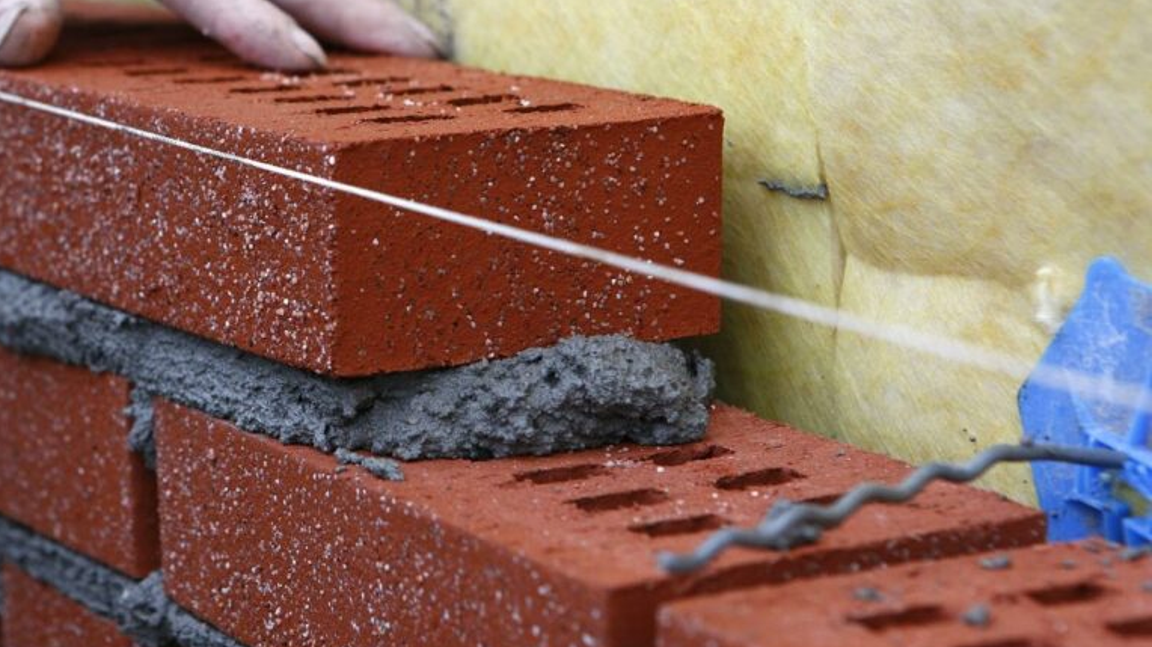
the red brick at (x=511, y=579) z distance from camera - 24 inches
